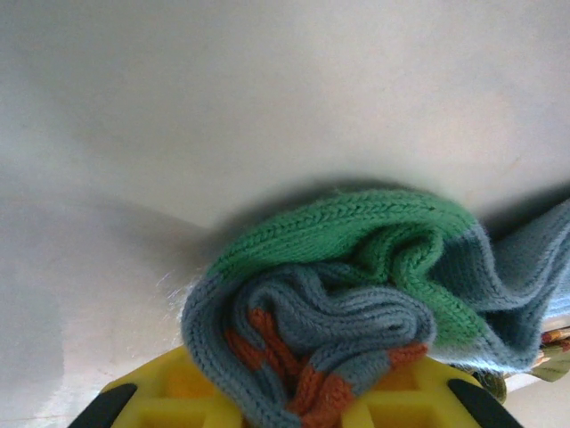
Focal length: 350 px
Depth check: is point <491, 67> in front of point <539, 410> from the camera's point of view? yes
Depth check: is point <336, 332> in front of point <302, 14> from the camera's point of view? no
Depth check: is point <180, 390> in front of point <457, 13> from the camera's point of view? no
